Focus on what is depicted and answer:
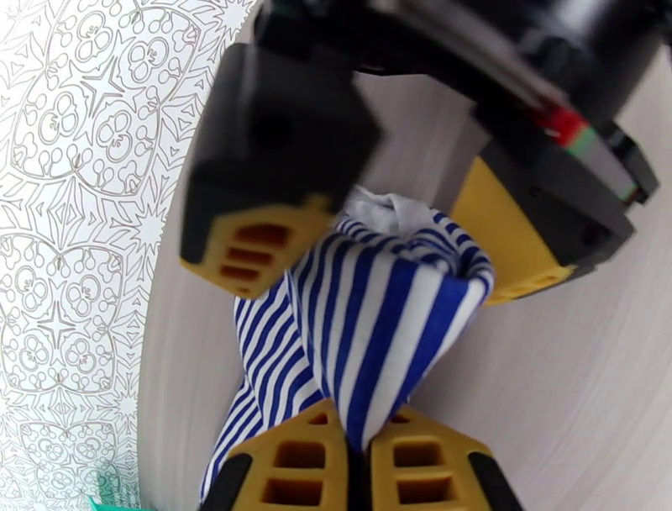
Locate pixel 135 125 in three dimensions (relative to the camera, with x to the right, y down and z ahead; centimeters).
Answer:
(-20.5, -12.1, 28.0)

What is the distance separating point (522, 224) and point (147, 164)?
33.8 centimetres

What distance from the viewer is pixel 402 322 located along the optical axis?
0.061 m

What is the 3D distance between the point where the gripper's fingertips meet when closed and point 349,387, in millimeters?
30

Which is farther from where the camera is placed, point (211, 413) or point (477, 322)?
point (211, 413)

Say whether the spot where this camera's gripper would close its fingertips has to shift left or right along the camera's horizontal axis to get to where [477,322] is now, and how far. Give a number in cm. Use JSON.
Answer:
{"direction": "right", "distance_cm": 5.5}

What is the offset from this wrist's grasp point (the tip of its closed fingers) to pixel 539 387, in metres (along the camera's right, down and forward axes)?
(0.080, 0.010, 0.033)

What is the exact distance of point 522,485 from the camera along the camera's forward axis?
0.117 m

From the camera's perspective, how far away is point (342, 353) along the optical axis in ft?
0.228

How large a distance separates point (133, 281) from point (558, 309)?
0.382 metres

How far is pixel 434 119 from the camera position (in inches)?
6.51

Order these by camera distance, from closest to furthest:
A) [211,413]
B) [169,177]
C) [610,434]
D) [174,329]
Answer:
[610,434] → [211,413] → [174,329] → [169,177]

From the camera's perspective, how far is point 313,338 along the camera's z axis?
0.079 meters

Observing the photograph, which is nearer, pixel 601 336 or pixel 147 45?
pixel 601 336

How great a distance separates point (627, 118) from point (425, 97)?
10.8 centimetres

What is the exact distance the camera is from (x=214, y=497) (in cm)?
4.6

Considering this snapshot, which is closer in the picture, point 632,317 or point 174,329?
point 632,317

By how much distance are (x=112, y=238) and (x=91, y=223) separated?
0.031m

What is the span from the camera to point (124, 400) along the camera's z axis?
328 mm

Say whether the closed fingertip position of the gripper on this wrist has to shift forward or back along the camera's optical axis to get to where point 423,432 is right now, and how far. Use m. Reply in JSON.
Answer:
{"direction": "back", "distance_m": 0.021}

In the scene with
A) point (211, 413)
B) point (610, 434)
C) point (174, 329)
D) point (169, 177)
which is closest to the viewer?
point (610, 434)

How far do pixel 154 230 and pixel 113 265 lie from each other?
0.060 meters

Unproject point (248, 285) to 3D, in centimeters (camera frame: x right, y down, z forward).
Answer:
(-2.1, 0.7, 7.3)

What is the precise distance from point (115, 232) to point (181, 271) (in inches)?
4.38

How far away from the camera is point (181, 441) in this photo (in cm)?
25.3

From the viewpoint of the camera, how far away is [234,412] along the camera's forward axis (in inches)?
8.39

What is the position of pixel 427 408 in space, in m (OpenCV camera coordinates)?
(0.038, 0.074, 0.149)
